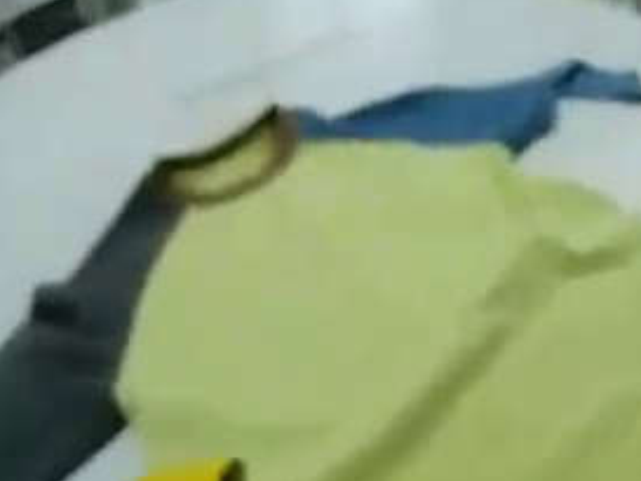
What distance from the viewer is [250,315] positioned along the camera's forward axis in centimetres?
30.2

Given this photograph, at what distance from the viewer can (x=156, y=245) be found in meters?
0.367

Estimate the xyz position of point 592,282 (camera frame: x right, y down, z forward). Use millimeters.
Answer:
(169, 26, 279)

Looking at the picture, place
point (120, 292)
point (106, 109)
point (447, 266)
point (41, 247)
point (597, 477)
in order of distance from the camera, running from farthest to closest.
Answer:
point (106, 109) > point (41, 247) > point (120, 292) > point (447, 266) > point (597, 477)

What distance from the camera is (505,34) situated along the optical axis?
0.629 meters

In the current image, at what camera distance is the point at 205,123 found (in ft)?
1.687

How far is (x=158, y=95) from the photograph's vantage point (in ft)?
1.947

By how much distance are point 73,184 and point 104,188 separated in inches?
1.99

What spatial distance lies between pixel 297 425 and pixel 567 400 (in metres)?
0.140

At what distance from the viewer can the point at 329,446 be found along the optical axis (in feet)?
0.745

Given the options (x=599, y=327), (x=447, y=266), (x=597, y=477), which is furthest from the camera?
(x=447, y=266)

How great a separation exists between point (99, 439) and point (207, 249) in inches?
6.03

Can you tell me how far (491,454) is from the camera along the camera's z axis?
0.698 feet

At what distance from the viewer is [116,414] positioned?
265mm

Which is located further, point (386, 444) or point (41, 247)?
point (41, 247)

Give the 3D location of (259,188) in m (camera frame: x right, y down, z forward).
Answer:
(-0.050, -0.041, 0.398)

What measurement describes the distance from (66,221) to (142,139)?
0.133 metres

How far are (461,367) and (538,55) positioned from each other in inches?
18.92

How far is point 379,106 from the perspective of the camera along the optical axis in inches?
18.38

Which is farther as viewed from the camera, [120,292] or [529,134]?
[529,134]

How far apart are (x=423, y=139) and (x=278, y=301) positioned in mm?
202

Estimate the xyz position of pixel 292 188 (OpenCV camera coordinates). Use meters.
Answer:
(-0.023, -0.040, 0.393)

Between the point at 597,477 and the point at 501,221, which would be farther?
the point at 501,221
